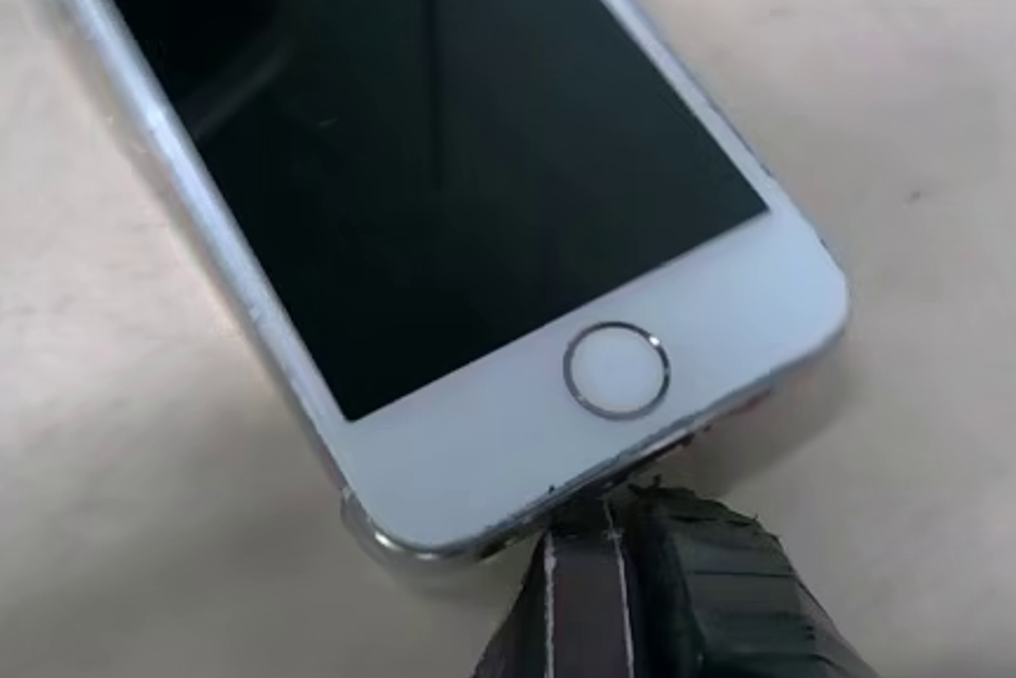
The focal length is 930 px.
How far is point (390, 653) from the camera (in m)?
0.094
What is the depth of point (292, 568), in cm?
9.6
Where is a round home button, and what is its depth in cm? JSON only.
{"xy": [620, 369], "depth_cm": 9.3}
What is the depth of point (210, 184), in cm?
9.7
